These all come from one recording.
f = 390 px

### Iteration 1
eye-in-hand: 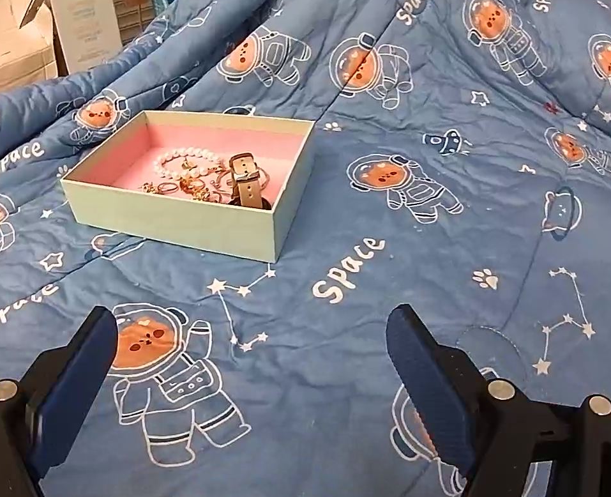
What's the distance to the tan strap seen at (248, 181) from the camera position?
291 mm.
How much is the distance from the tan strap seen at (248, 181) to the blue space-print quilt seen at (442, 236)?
Close to 161 mm.
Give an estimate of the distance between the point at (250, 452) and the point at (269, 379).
Around 48 mm.

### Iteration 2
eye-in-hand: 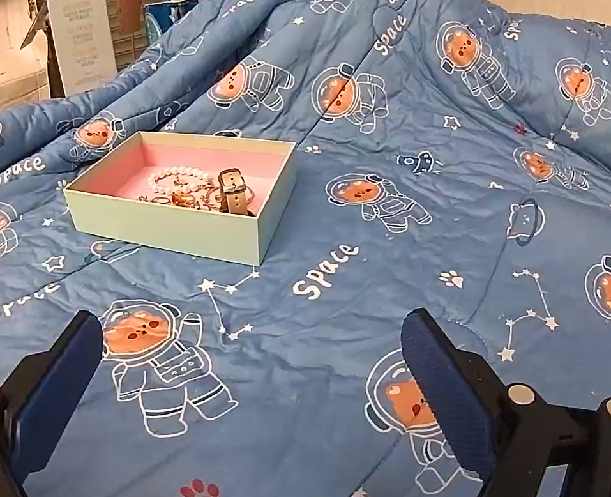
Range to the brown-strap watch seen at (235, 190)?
The brown-strap watch seen at (235, 190) sits about 323 mm away.
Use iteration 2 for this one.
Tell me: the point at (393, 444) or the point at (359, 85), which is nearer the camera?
The point at (393, 444) sits closer.
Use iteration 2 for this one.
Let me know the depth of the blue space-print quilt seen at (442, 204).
Close to 395 mm.
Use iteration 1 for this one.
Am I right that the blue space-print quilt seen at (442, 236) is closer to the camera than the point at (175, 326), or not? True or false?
false
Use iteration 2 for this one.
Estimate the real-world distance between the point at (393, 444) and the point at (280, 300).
137 mm or so.
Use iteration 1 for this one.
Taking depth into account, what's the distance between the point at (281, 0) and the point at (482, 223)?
approx 403 mm
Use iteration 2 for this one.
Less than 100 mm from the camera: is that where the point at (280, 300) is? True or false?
false
